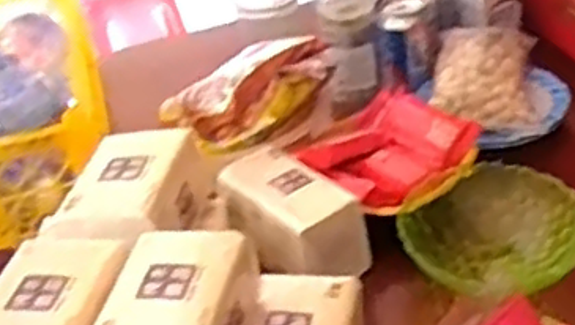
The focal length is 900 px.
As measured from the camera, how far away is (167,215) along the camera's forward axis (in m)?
0.80

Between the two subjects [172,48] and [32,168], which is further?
[172,48]

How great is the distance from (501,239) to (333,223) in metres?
0.18

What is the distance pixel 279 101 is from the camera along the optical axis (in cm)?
88.9

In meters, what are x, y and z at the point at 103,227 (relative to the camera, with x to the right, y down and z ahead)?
(-0.146, 0.052, 0.731)

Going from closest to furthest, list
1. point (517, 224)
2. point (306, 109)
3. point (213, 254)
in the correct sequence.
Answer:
1. point (213, 254)
2. point (517, 224)
3. point (306, 109)

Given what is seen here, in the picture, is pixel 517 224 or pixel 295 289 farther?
pixel 517 224

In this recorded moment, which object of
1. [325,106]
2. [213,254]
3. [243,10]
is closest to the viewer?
[213,254]

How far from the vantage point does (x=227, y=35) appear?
1.33 meters

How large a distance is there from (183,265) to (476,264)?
12.01 inches

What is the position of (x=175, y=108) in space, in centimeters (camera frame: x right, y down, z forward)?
(-11.9, -5.8, 98.1)

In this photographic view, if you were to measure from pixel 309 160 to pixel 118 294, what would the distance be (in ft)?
0.95

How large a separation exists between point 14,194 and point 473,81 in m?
0.51

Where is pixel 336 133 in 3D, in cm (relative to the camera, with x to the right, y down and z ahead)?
(5.1, -3.0, 94.4)

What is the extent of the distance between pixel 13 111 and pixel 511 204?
0.52 m

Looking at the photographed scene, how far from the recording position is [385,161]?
0.92 metres

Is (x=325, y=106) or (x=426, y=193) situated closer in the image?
(x=426, y=193)

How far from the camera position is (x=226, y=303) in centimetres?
65.3

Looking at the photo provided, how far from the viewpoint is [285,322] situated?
2.260ft

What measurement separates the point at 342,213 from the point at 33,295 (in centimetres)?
26.7

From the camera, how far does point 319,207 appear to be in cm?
82.5

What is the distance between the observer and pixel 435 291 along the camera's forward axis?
2.673 feet

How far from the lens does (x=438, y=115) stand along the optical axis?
0.93m
